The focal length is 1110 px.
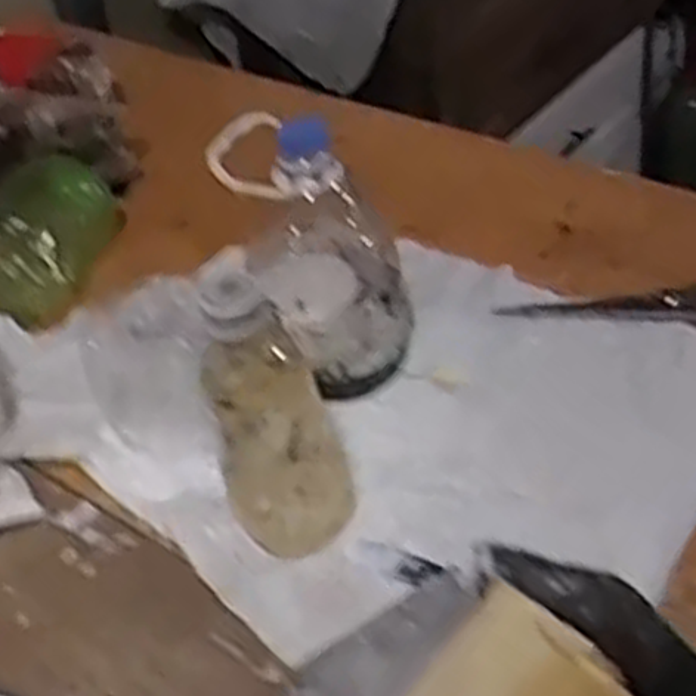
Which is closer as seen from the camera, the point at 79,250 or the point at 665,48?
the point at 79,250

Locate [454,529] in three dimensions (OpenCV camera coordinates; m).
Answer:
(0.057, 0.096, 0.606)

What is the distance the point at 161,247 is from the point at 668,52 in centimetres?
179.4

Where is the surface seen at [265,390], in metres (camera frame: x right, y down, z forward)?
(-0.039, 0.020, 0.529)

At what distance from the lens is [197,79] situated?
3.357ft

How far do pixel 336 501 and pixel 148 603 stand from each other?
11.0 cm

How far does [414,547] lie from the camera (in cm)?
59.4

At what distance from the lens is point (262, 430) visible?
0.530 meters

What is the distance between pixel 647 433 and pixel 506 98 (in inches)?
40.77

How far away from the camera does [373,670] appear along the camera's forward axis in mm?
517

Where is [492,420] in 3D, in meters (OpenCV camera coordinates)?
(0.083, 0.041, 0.646)

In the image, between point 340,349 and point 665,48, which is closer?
point 340,349

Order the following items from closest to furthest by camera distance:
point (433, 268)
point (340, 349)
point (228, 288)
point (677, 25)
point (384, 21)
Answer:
1. point (228, 288)
2. point (340, 349)
3. point (433, 268)
4. point (384, 21)
5. point (677, 25)

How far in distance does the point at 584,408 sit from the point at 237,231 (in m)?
0.306

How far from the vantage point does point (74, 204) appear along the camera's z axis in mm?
799

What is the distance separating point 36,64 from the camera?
3.025ft

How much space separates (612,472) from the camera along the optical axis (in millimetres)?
631

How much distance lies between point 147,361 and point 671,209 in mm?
413

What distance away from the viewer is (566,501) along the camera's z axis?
0.610 meters

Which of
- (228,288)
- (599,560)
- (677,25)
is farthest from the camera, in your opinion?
(677,25)

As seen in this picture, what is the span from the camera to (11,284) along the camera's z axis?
0.768 metres

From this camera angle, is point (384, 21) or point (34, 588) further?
point (384, 21)

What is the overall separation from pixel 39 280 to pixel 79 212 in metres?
0.064
